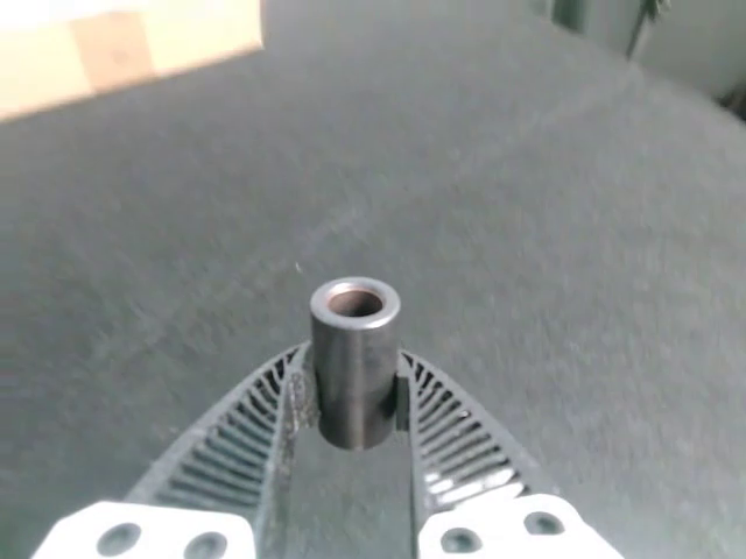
longest side of the dark sleeve (cm): 4.2
the dark sleeve breadth (cm): 1.9
